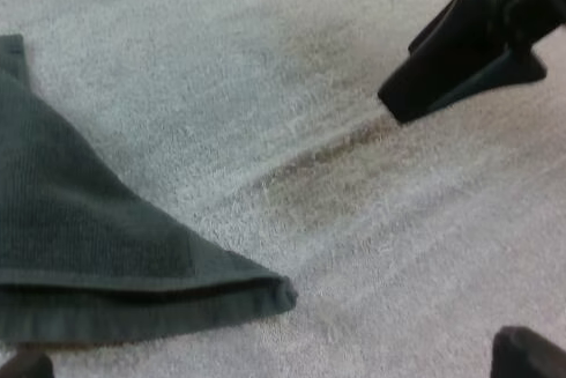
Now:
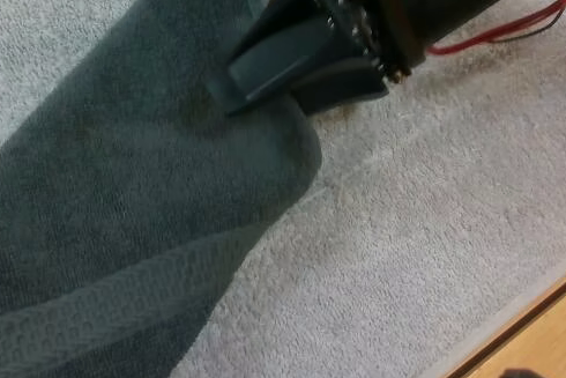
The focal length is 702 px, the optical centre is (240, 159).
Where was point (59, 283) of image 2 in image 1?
out of view
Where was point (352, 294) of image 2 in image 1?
out of view
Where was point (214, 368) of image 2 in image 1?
out of view
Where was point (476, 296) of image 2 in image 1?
out of view
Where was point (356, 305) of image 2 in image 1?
out of view
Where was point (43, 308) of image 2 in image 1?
out of view
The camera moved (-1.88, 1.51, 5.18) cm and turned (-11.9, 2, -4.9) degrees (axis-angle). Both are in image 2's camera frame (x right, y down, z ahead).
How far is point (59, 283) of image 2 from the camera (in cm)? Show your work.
Same point in image 1: out of view, so can't triangulate
Depth by eye ≈ 24.9 cm
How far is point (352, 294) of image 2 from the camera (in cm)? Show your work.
Same point in image 1: out of view, so can't triangulate
Depth by eye ≈ 35.6 cm
